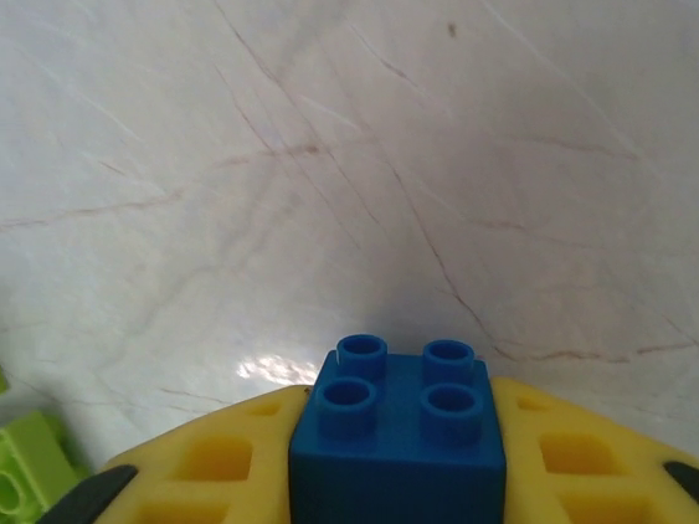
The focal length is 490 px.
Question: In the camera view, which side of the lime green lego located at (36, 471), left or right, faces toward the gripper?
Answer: Right.

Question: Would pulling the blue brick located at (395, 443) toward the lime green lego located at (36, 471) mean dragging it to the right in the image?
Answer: No.

